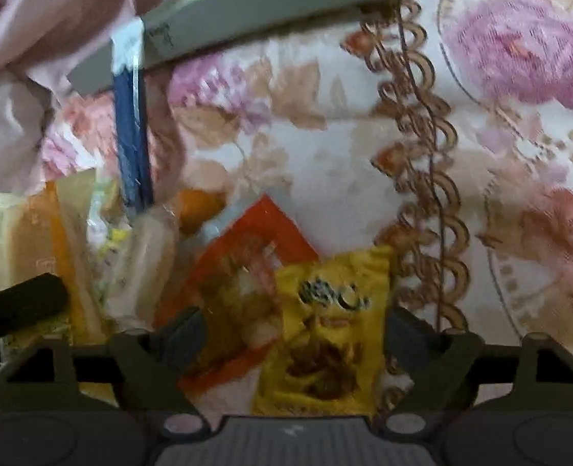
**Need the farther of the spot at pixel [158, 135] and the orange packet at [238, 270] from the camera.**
I'd go with the spot at pixel [158, 135].

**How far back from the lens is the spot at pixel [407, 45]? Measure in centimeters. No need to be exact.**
Depth: 19 cm.

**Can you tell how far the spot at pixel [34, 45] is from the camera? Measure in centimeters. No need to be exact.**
Close to 42 cm.

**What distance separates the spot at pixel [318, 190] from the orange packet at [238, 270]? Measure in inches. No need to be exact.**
Roughly 3 in.

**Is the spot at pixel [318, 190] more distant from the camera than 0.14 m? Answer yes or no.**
Yes

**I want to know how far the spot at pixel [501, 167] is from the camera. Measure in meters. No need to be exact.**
Estimated at 0.18 m.

